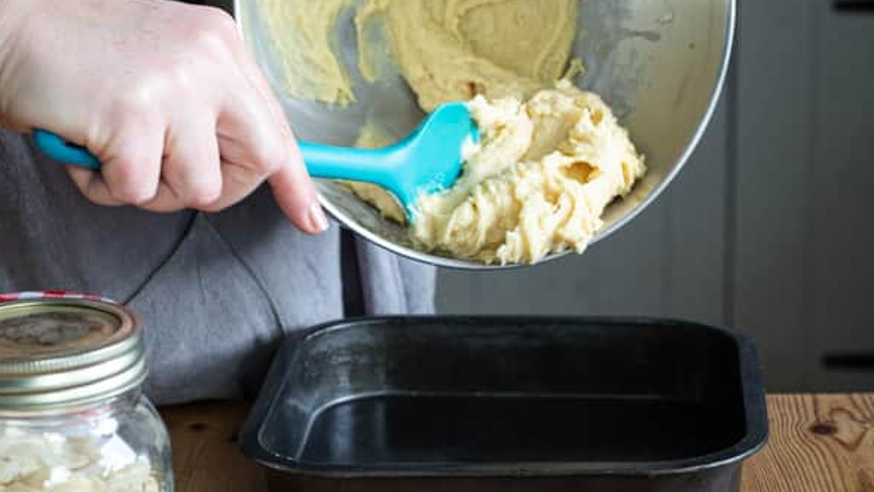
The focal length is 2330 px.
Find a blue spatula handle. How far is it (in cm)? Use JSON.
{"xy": [311, 153], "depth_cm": 91.9}
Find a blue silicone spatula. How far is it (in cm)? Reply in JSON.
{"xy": [357, 165], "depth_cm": 93.7}
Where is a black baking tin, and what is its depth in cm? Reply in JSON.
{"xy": [507, 433], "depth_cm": 99.4}
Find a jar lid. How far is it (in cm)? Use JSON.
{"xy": [36, 354], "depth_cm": 75.0}
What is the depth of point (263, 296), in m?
1.033
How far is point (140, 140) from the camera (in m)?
0.802
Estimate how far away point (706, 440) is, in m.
0.977
